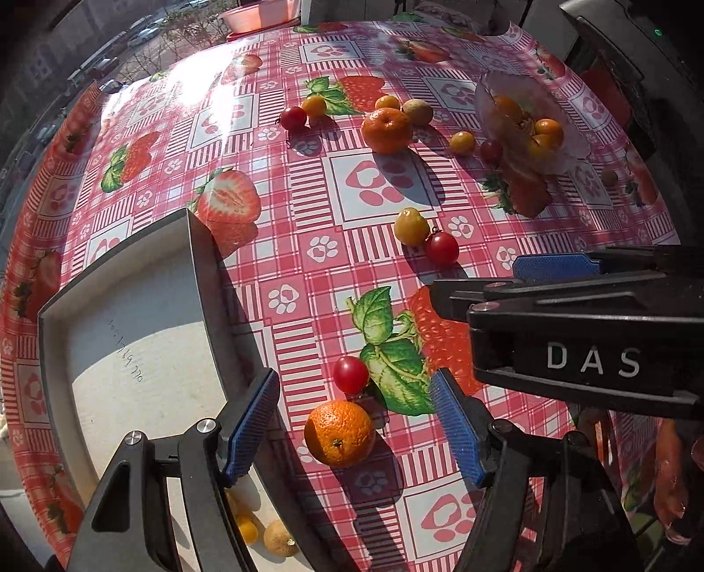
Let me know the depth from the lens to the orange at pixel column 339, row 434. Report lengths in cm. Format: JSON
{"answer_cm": 11.7}
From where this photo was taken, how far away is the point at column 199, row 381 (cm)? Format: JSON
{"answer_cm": 14.4}
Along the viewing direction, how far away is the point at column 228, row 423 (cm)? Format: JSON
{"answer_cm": 7.5}
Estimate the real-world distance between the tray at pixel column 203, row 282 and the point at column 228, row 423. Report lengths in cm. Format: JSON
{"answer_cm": 8.6}
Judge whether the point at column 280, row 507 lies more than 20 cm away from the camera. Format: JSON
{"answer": false}
